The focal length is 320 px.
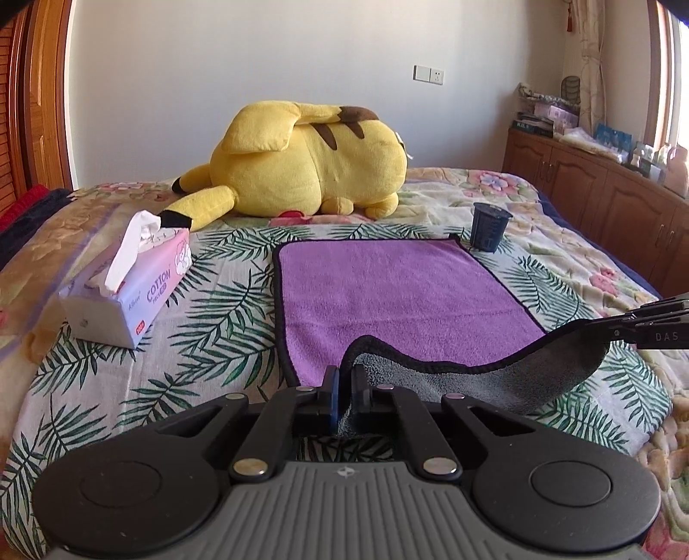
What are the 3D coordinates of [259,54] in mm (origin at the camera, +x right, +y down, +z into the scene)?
(-399, -1109, 1103)

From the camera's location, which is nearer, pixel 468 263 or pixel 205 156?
pixel 468 263

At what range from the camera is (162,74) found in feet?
3.361

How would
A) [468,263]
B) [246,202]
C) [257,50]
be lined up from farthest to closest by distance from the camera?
[257,50], [246,202], [468,263]

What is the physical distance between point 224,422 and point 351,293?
26.1 cm

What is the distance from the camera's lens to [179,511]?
0.139 ft

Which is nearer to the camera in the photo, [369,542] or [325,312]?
[369,542]

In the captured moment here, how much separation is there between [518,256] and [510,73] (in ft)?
5.295

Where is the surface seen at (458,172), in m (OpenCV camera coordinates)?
(0.344, -0.393, 0.901)

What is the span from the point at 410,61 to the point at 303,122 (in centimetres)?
118.5

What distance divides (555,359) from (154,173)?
67.36 inches

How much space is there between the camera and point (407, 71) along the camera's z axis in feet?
4.183

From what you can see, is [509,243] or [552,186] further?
[552,186]

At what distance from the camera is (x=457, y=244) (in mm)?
466

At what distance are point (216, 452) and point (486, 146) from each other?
1948mm

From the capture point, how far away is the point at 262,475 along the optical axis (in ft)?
0.183

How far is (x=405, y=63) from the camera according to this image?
1.249 m

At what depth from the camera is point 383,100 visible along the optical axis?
1352 millimetres

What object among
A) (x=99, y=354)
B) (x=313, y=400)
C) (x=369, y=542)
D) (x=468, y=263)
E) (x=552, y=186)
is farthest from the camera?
(x=552, y=186)

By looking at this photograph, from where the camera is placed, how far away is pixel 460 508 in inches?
1.83

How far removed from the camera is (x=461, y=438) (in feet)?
0.247

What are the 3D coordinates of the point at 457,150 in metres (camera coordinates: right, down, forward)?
(0.605, -0.821, 1.566)

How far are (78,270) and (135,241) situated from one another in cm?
20.9
